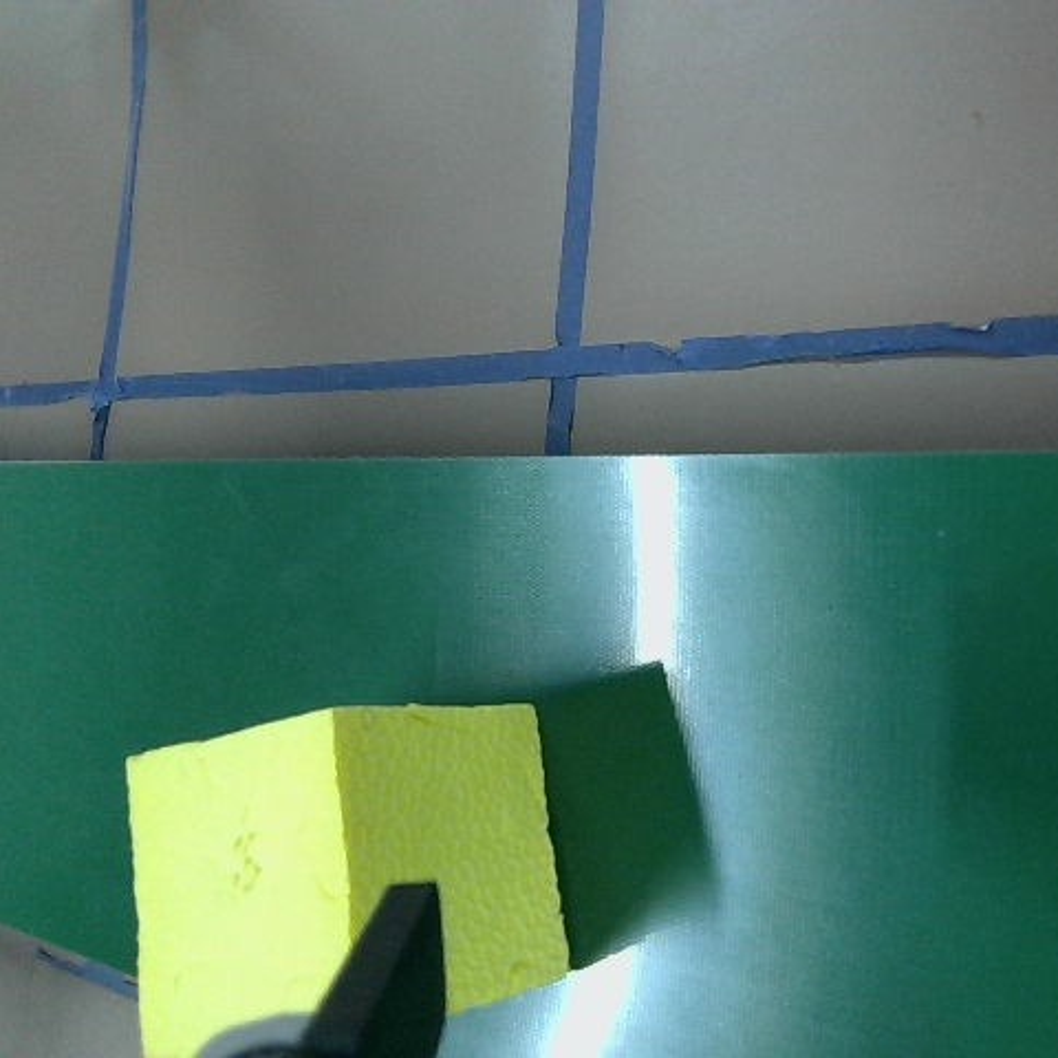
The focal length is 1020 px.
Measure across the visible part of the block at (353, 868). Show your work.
Real span ≈ 9.0 cm
Opposite edges: (135, 900), (552, 840)
Span in the image = sqrt((552 - 135)^2 + (900 - 840)^2) = 421 px
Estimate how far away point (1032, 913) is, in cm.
17.8
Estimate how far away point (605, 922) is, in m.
0.219
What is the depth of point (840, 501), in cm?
20.1
